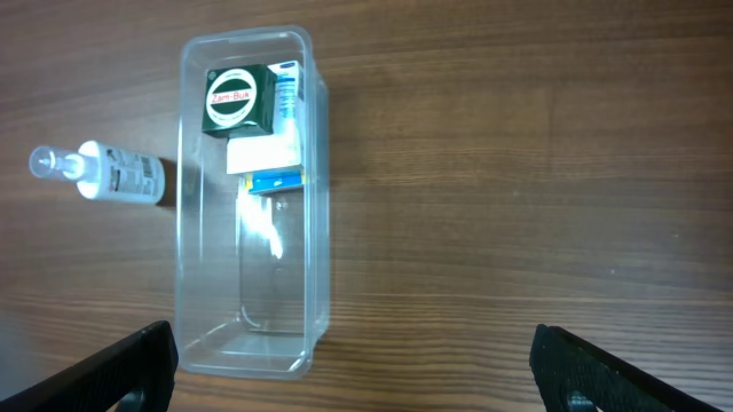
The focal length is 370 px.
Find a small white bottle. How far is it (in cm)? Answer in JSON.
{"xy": [118, 175], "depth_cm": 39.1}
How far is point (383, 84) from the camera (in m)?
0.42
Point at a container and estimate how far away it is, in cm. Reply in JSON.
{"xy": [253, 299], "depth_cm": 43.3}
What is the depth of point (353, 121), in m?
0.43
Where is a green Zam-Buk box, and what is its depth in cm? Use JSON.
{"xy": [241, 86], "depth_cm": 34.3}
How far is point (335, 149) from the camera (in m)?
0.43
